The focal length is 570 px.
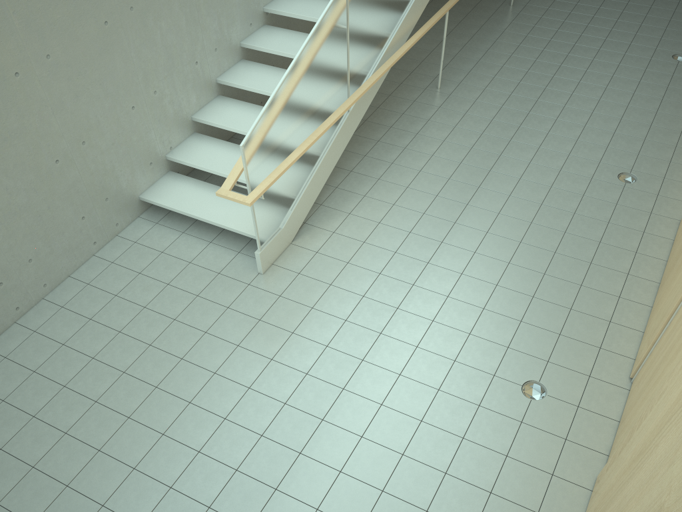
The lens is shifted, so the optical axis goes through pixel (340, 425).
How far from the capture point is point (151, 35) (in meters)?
4.91

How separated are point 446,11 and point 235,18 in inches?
89.5

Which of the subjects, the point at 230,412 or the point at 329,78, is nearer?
the point at 230,412

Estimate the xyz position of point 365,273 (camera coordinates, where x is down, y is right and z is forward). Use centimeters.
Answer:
(-136, 22, 504)

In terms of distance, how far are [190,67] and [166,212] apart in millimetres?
1370

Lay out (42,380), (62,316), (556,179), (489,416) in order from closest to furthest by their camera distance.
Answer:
(489,416) < (42,380) < (62,316) < (556,179)

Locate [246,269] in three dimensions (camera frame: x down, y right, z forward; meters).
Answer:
(-1.40, -0.86, 5.10)

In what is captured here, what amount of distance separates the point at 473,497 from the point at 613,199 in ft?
12.1

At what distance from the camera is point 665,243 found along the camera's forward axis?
5164mm

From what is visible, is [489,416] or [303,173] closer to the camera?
[489,416]

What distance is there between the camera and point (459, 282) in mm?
4943

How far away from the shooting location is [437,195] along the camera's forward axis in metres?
5.66

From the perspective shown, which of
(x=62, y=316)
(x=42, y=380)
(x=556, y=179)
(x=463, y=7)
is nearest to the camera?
(x=42, y=380)

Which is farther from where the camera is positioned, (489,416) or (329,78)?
(329,78)

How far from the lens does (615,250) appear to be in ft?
16.8

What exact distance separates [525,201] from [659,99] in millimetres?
2701

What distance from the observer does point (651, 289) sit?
484 centimetres

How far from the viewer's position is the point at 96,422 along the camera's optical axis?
13.7ft

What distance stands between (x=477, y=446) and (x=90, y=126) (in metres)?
4.10

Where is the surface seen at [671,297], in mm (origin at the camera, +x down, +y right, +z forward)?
(-902, 2319, 3976)

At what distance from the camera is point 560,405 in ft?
13.7

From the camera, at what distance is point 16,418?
13.9ft

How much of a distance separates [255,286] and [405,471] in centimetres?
223
